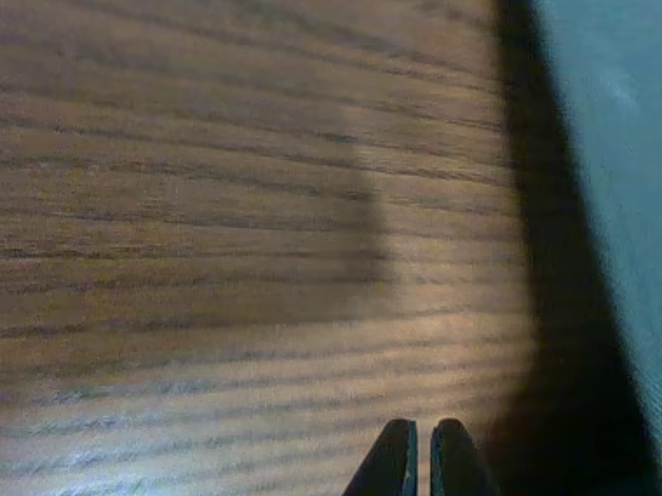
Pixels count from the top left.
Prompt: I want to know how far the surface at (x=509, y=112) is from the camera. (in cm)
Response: That's 12.4 centimeters.

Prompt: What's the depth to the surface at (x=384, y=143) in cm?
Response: About 11.2 centimeters.

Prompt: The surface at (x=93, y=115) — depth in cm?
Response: About 9.2 centimeters.

